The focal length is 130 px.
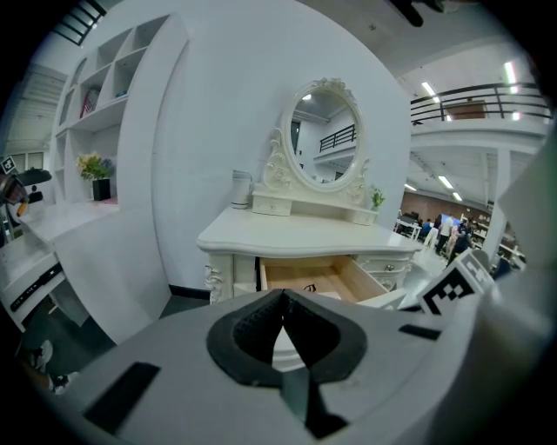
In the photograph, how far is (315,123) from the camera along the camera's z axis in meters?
0.633

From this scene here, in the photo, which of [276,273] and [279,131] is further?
[279,131]

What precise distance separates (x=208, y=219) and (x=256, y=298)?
2.368 ft

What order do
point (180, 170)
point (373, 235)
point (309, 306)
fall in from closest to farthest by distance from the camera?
point (309, 306) → point (373, 235) → point (180, 170)

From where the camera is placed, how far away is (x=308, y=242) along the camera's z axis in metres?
0.357

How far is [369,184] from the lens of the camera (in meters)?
0.758

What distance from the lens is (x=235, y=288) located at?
0.357 metres

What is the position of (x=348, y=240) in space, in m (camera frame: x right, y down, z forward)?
(0.237, 0.061, 0.414)

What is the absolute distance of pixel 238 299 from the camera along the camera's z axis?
8.5cm

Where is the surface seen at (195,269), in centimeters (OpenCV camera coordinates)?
(-56.3, 32.0, 76.4)

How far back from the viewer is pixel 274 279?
388mm

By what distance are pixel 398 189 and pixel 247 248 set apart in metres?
1.275

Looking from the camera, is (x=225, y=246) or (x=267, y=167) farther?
(x=267, y=167)

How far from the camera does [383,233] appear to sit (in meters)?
0.583

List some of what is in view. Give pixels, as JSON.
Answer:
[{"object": "oval mirror", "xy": [324, 138]}]

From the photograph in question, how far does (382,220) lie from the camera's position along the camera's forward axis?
0.910 m

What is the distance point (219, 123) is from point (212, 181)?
1.030ft

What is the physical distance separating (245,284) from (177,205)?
62.4 centimetres
